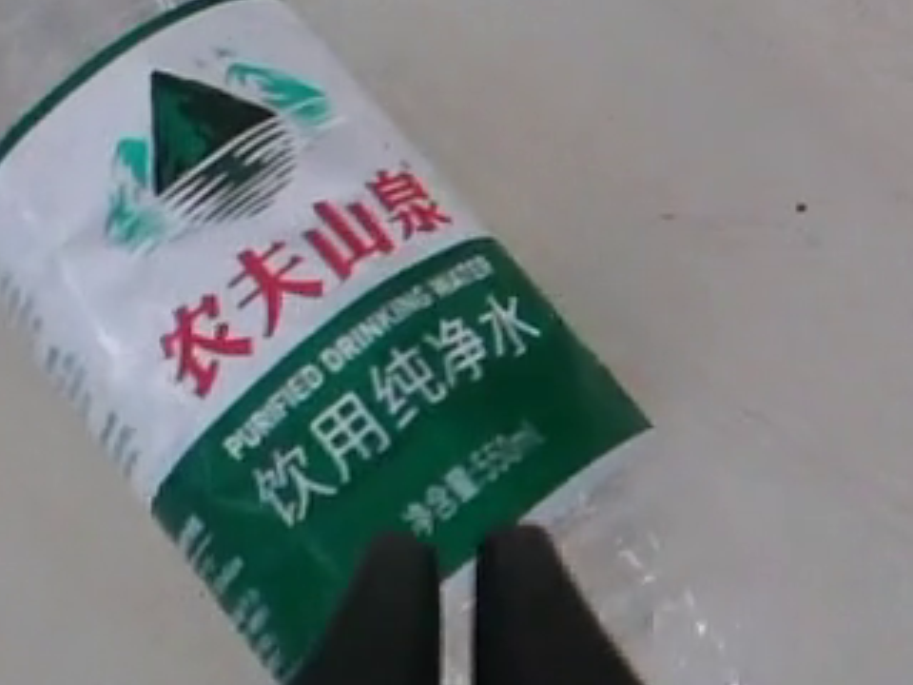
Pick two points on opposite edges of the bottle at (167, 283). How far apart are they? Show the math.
Actual span: about 6.2 cm
Edges: (53, 378), (376, 110)
Apparent span = sqrt((376 - 53)^2 + (378 - 110)^2) = 420 px
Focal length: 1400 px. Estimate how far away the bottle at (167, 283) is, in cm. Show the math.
Distance from the camera = focal length * actual span / apparent span = 1400 * 6.2 / 420 = 20.7 cm
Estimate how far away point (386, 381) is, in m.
0.189
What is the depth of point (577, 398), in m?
0.197
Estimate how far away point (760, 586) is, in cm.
23.2
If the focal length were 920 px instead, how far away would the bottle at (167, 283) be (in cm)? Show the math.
Distance from the camera = focal length * actual span / apparent span = 920 * 6.2 / 420 = 13.6 cm
